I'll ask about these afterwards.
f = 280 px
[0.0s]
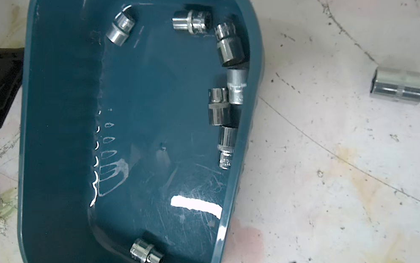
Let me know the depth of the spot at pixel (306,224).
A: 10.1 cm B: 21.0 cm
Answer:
B: 21.0 cm
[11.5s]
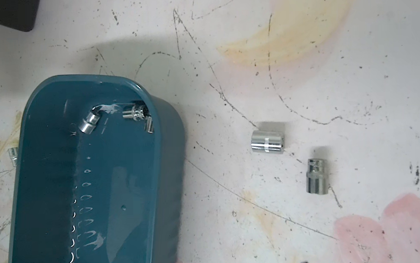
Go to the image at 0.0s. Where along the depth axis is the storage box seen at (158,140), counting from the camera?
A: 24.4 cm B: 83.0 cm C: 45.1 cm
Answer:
A: 24.4 cm
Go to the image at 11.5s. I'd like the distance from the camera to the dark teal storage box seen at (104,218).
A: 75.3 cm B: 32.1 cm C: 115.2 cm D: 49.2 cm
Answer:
B: 32.1 cm
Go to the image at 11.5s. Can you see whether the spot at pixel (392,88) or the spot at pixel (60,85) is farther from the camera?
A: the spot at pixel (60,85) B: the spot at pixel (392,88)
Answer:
A: the spot at pixel (60,85)
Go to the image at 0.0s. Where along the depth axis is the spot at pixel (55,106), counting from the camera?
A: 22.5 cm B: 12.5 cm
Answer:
A: 22.5 cm
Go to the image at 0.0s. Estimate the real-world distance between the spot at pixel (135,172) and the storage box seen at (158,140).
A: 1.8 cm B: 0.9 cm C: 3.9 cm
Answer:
C: 3.9 cm
